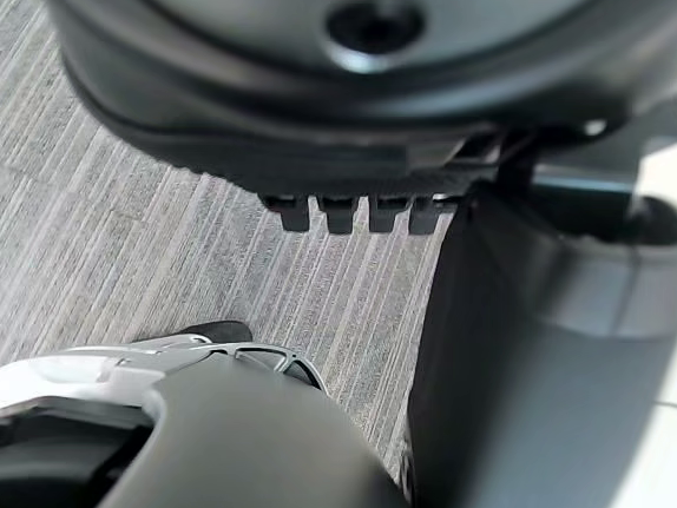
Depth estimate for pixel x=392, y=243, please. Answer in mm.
Roughly 718 mm from the viewpoint.
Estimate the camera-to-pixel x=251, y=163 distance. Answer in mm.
About 63 mm from the camera.
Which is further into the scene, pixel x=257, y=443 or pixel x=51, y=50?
The more distant is pixel x=51, y=50.
